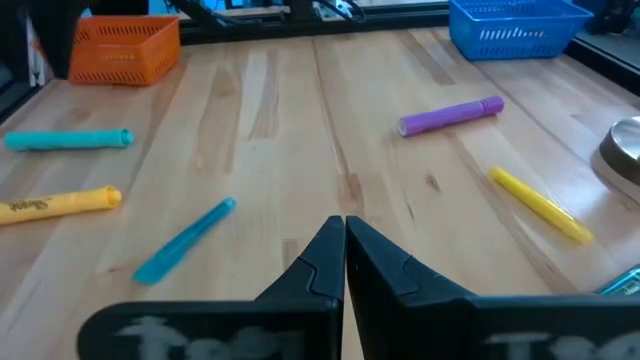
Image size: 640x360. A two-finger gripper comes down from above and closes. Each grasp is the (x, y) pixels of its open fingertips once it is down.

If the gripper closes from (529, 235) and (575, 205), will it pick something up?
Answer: Yes

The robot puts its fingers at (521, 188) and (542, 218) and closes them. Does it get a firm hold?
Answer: No

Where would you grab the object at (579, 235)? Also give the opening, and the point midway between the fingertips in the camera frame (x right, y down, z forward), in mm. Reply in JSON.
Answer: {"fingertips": [[529, 231], [562, 199]], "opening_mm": 50, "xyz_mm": [172, 28, 242]}

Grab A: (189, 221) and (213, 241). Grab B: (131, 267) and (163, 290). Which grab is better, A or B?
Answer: A

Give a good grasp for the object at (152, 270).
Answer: [[177, 228], [207, 248]]

